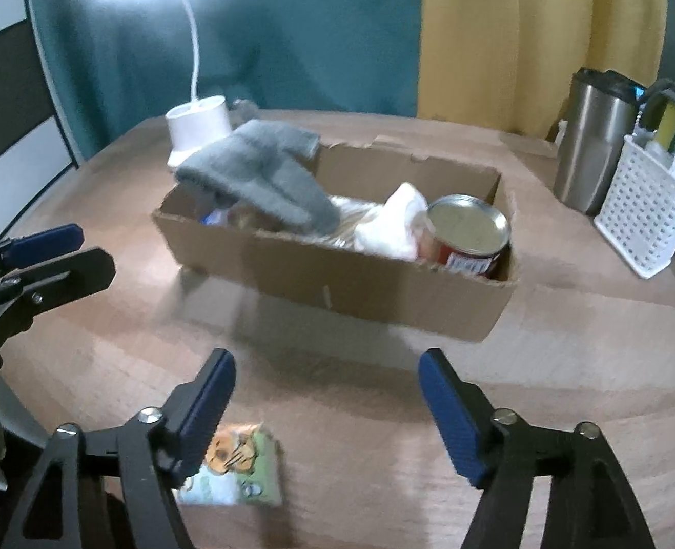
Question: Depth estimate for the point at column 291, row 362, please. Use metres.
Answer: About 0.199 metres from the camera.

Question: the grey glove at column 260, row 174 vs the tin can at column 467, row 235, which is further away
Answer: That would be the grey glove.

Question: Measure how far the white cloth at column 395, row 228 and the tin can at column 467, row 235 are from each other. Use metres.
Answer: 0.051 metres or so.

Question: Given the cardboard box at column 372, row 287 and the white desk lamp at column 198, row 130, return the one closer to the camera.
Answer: The cardboard box, I think.

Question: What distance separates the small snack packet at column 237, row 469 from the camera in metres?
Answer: Somewhere near 0.132 metres.

